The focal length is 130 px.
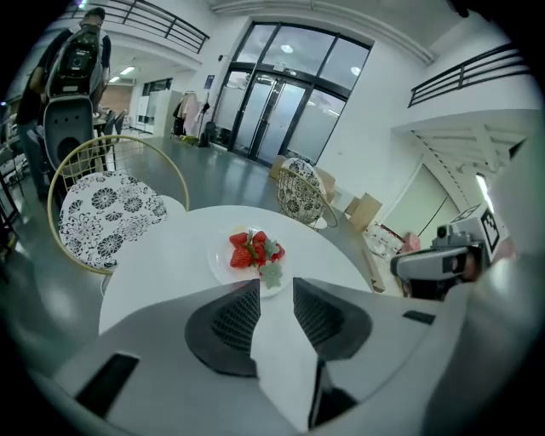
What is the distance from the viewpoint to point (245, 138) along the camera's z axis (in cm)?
347.0

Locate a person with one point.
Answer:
(105,53)

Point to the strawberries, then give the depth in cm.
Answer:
[253,249], 19.8 cm

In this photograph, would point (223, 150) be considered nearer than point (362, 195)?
No

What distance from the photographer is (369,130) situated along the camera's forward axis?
7.332 ft

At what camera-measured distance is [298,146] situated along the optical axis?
3169 mm

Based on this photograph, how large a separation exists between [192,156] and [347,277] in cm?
349.6

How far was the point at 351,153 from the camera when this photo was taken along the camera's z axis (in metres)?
2.60

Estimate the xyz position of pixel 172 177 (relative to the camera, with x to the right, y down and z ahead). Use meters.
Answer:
(-1.658, -0.646, 1.742)

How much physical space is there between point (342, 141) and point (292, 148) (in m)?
1.31

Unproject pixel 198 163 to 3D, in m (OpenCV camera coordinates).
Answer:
(-1.625, -1.172, 2.449)

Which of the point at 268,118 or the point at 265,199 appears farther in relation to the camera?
the point at 268,118

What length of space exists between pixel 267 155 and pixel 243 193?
1991mm

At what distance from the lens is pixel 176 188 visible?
1.61m

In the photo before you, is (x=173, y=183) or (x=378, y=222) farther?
(x=378, y=222)

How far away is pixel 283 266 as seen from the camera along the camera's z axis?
22.7cm

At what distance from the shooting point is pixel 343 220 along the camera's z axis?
2.77 metres

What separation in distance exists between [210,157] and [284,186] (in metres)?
2.96

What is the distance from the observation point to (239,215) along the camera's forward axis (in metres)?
0.31
